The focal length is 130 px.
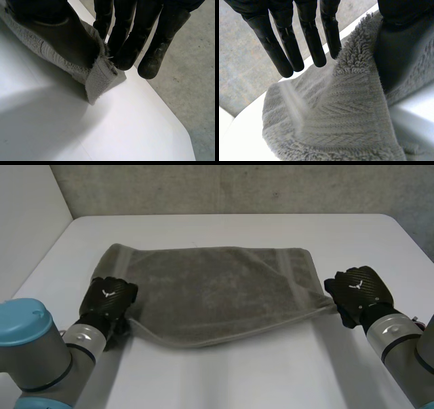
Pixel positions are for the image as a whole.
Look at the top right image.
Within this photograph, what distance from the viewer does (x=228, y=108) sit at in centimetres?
58.2

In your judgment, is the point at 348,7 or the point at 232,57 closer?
the point at 232,57

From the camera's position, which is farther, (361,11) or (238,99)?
(361,11)

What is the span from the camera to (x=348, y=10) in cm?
67.8

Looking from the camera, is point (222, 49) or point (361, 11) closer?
point (222, 49)

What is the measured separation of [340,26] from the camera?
0.678 meters

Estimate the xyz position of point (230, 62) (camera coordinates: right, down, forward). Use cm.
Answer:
(-40.8, -8.2, 55.4)

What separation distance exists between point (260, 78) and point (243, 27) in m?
0.225

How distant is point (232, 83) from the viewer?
57.2 cm

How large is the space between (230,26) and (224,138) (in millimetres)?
431

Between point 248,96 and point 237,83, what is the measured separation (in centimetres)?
7.3

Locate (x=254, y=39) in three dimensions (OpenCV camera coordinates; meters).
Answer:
(-0.313, -0.183, 0.566)

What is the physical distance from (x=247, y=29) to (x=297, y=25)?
0.693 ft

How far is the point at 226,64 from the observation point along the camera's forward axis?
0.551 meters

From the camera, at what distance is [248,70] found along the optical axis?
1.909ft

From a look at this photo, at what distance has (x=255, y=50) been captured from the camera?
0.575 meters

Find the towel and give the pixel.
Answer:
[346,121]

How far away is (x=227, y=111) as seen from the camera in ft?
1.903
